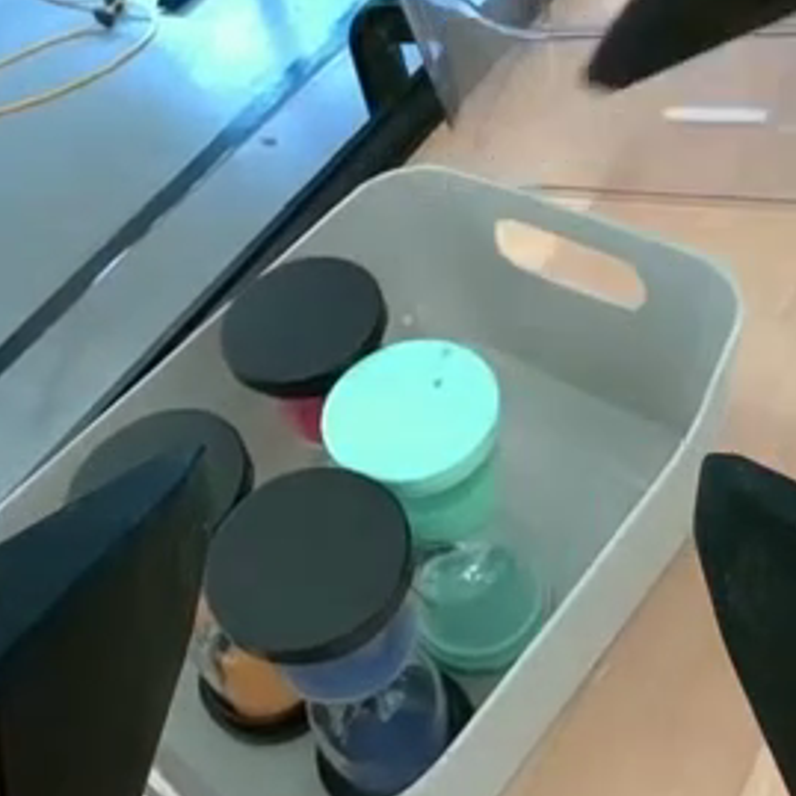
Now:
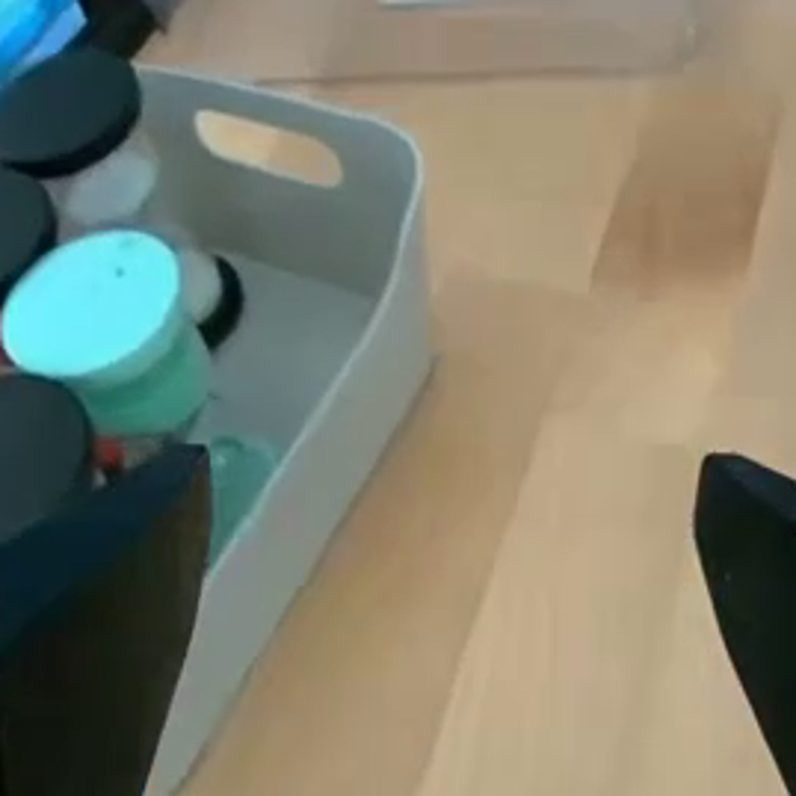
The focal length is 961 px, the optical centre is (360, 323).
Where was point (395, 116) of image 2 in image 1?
[678, 235]
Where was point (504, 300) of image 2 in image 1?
[791, 441]
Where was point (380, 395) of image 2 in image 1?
[664, 528]
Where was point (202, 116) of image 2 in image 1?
[503, 225]
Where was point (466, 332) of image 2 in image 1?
hidden
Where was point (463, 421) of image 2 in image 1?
hidden
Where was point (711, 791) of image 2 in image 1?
out of view
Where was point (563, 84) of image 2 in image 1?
out of view
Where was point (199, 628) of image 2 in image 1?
[476, 742]
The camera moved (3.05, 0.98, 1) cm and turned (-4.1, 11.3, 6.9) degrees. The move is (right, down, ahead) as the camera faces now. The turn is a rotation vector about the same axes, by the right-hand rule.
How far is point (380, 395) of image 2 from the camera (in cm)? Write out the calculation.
Match in image 1: (664, 528)
Lens distortion: small
Without the rotation = (664, 528) rotated by (4.1, -11.3, -6.9) degrees = (480, 425)
Shift in x = 480 - 380 = 100 px
Pixels from centre = 480 - 360 = 120 px
Depth = (focal length × move right - pixels from centre × move ahead) / shift = (961 × 3.05 - 120 × 1) / 100 = (2931.05 - 120) / 100 = 2811.05 / 100 = 28.1 cm
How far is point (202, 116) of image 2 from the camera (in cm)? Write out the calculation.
Match in image 1: (503, 225)
Lens distortion: small
Without the rotation = (503, 225) rotated by (4.1, -11.3, -6.9) degrees = (296, 151)
Shift in x = 296 - 202 = 94 px
Pixels from centre = 296 - 360 = -64 px
Depth = (focal length × move right - pixels from centre × move ahead) / shift = (961 × 3.05 - (-64) × 1) / 94 = (2931.05 - (-64)) / 94 = 2995.05 / 94 = 31.9 cm
